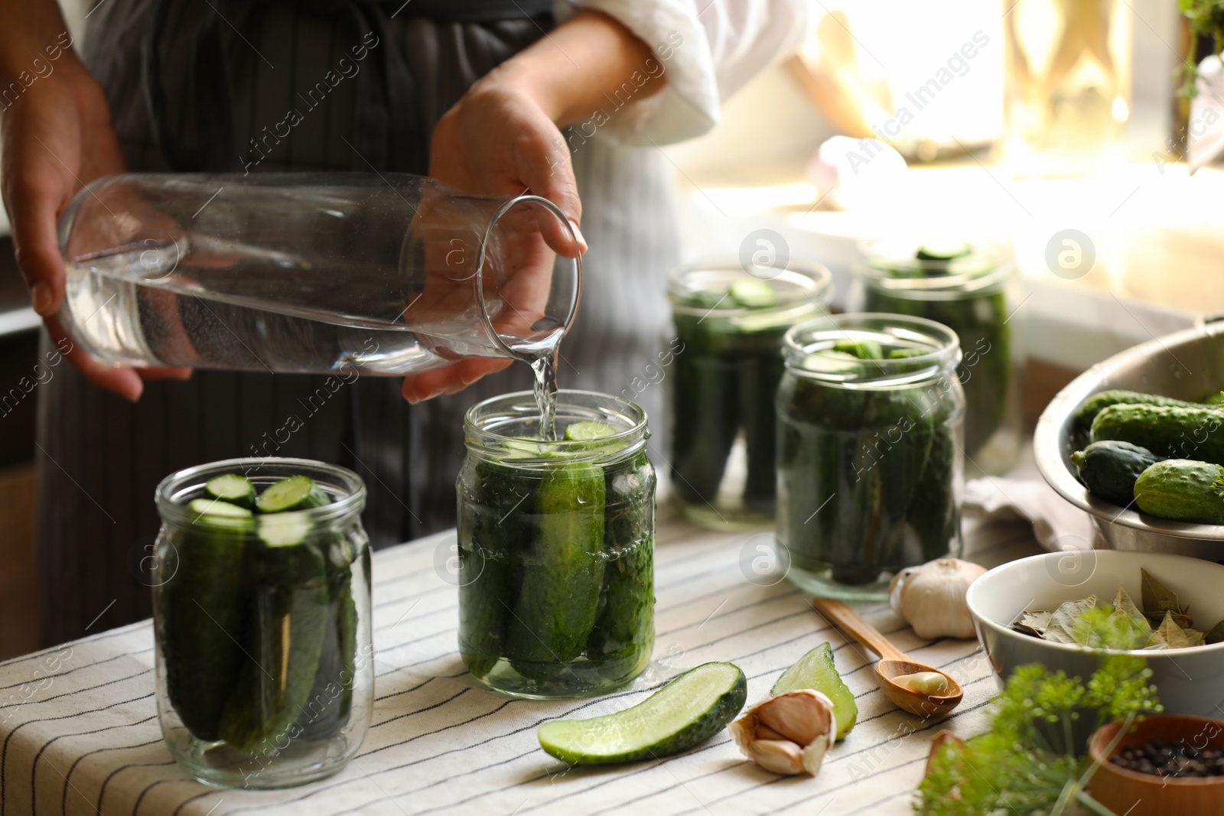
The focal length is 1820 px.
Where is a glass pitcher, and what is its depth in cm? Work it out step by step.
Position in the image: (312, 271)
Edge pixels: (66, 268), (581, 279)
Apparent size = sqrt((581 - 66)^2 + (279 - 268)^2) = 515 px
Real size: about 26.7 cm
Depth = focal length * real size / apparent size = 1820 * 26.7 / 515 = 94.4 cm
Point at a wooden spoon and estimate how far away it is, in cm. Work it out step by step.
Position in the image: (891, 663)
Edge pixels: (812, 599), (946, 712)
Apparent size = sqrt((946 - 812)^2 + (712 - 599)^2) = 175 px
Real size: about 8.7 cm
Depth = focal length * real size / apparent size = 1820 * 8.7 / 175 = 90.5 cm
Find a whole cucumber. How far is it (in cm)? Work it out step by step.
Position in the image: (203, 619)
Edge pixels: (196, 736), (211, 516)
Apparent size = sqrt((211 - 196)^2 + (736 - 516)^2) = 221 px
Real size: about 9.6 cm
Depth = focal length * real size / apparent size = 1820 * 9.6 / 221 = 79.1 cm
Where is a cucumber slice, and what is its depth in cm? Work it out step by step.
Position in the image: (654, 720)
Edge pixels: (551, 754), (747, 687)
Apparent size = sqrt((747 - 551)^2 + (754 - 687)^2) = 207 px
Real size: about 9.6 cm
Depth = focal length * real size / apparent size = 1820 * 9.6 / 207 = 84.4 cm
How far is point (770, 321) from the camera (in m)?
1.12
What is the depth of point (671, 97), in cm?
113.2
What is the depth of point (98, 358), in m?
1.07
